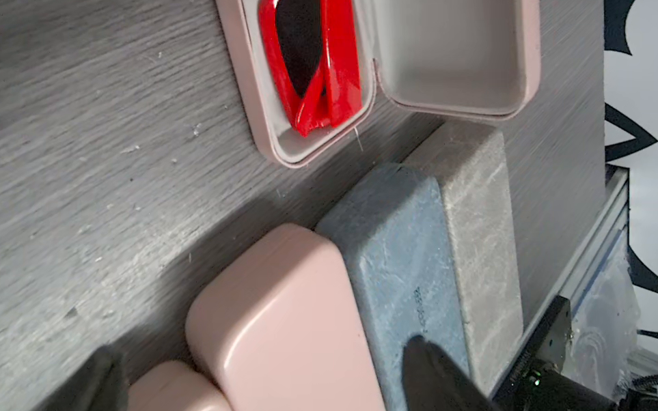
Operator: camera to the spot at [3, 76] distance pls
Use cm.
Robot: 11.5 centimeters
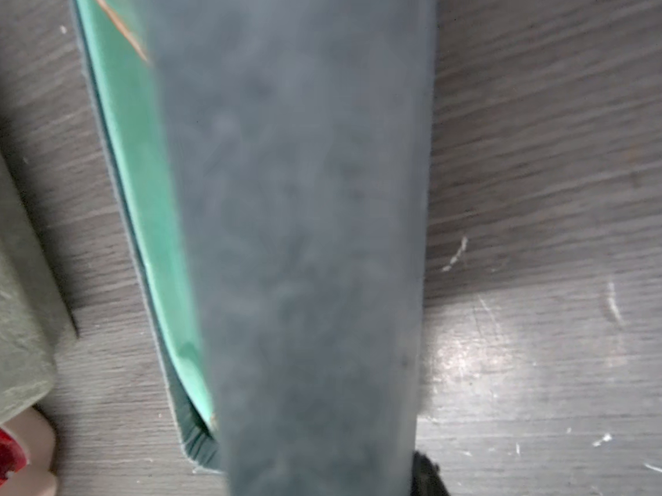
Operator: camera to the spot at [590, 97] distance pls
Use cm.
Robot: 8.4 centimeters
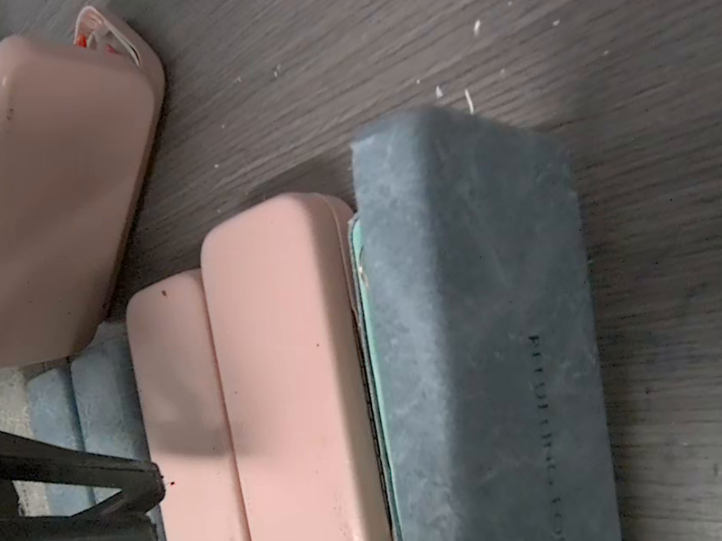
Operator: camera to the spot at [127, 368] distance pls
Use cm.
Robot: 29.4 centimeters
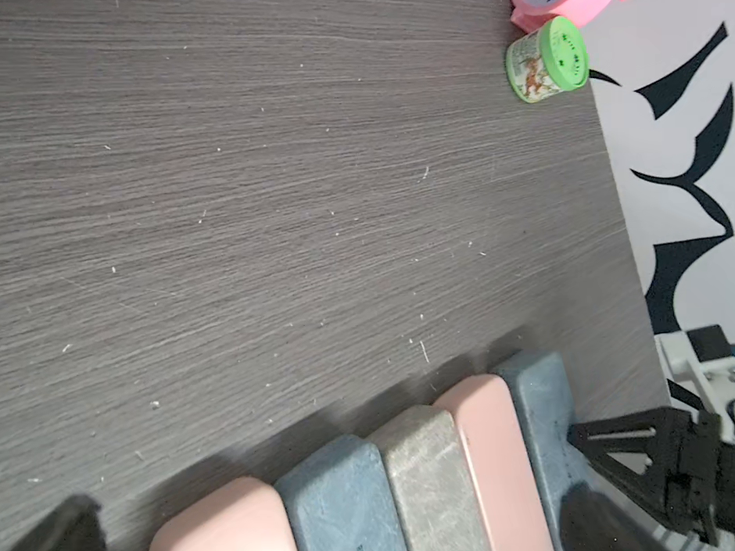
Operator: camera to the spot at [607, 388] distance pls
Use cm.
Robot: 58.0 centimeters
